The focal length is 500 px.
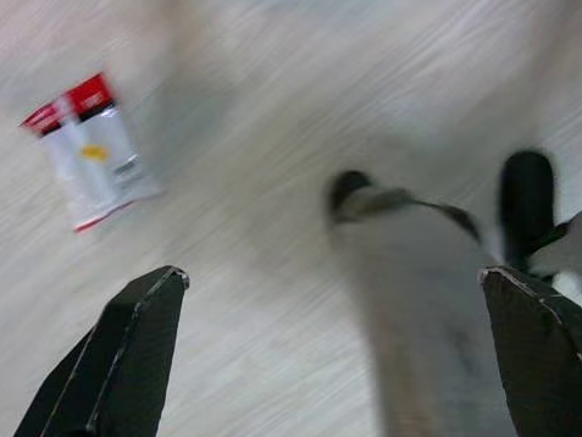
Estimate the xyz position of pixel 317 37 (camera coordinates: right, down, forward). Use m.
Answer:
(0.033, -0.220, 0.609)

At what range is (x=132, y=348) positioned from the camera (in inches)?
3.11

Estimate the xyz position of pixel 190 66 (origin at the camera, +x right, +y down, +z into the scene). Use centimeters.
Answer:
(-12.3, -18.8, 62.3)

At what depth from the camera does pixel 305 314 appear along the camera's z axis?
65.9 cm

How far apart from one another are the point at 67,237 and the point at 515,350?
65.7 centimetres

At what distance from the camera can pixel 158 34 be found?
62.2 cm

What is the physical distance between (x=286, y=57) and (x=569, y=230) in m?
0.373

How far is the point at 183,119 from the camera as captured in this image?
0.629m

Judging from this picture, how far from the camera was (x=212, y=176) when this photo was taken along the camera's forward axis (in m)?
0.631

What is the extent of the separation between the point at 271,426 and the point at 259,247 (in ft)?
0.851

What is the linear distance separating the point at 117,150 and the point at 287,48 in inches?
9.77

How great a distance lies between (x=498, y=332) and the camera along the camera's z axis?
0.346 feet

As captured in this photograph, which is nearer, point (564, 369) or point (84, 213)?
point (564, 369)

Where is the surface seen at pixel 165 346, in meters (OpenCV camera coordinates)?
(-0.025, 0.025, 0.098)

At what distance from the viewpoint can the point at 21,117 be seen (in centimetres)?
64.6

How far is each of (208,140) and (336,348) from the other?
0.320 meters

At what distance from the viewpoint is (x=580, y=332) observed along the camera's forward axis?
0.251 ft

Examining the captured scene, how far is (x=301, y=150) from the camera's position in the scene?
0.624 meters

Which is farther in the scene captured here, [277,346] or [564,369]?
[277,346]

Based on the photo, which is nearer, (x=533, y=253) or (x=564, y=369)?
(x=564, y=369)

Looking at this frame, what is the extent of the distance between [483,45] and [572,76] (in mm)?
115
